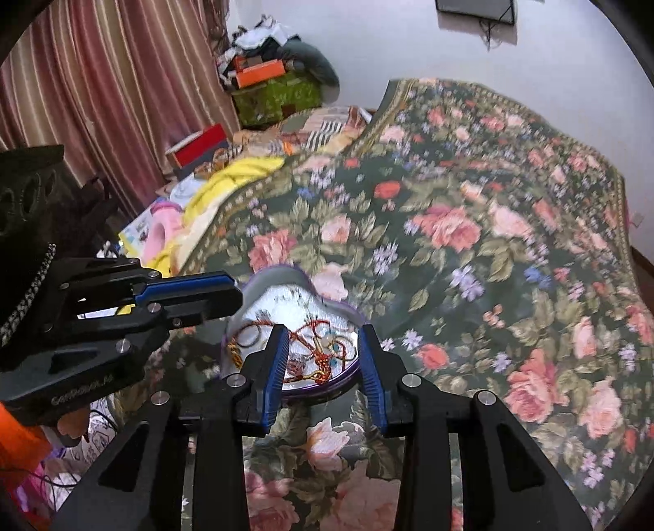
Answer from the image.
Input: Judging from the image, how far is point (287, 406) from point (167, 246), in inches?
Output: 16.6
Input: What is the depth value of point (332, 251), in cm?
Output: 23.6
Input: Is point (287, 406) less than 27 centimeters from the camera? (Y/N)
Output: Y
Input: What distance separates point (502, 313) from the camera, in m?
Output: 0.161
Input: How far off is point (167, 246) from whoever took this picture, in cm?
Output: 43.3
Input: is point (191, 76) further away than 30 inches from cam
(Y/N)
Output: Y
